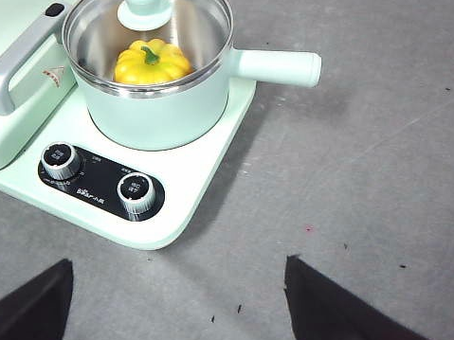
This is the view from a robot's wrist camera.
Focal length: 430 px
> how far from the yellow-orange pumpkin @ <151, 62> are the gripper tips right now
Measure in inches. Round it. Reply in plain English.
The straight-line distance between the gripper tips and the yellow-orange pumpkin @ <151, 62> is 13 in.
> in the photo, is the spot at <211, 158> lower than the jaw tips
No.
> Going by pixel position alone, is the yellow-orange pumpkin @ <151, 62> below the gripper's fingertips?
No.
